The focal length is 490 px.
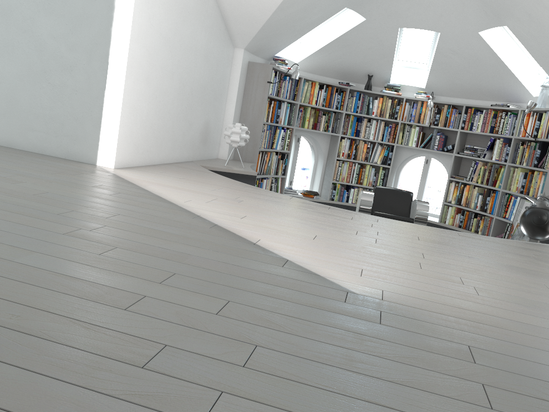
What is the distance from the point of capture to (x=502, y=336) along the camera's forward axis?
5.76ft

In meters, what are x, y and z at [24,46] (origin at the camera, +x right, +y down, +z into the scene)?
(-2.15, -1.37, 4.17)

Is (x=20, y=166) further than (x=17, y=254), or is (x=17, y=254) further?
(x=20, y=166)

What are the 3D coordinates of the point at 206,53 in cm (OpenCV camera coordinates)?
(-77, -173, 554)

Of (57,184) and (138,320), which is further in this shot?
(57,184)

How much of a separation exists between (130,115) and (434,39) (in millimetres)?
5172

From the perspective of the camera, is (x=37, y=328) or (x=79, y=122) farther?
(x=79, y=122)

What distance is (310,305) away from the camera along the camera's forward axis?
5.71 feet

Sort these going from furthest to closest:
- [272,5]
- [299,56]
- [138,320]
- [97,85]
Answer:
[299,56]
[272,5]
[97,85]
[138,320]

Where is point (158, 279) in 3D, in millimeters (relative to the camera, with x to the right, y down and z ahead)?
(-409, 258, 1737)

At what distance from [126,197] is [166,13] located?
2.22 meters

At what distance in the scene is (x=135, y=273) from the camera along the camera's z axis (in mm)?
1753

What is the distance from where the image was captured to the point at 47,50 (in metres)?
4.13

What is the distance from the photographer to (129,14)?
12.9ft

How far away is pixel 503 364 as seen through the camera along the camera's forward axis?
1.52 metres

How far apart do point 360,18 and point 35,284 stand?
21.0 feet

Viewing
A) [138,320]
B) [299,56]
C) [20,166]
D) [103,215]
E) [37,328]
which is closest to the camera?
[37,328]

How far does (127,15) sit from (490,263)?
326 cm

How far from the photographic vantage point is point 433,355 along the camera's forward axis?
4.91 ft

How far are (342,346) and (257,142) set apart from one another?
549 centimetres

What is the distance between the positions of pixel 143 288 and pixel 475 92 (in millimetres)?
7241

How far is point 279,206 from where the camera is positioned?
366cm

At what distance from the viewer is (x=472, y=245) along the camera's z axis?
343 centimetres
